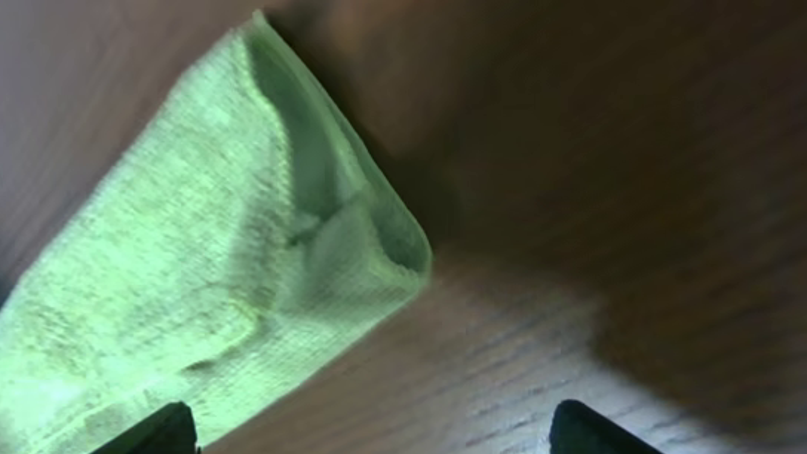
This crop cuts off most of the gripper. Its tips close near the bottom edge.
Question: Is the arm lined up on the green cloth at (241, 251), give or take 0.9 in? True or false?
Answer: False

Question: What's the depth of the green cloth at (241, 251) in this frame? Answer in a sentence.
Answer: The camera sees the green cloth at (241, 251) at a depth of 5.9 in.

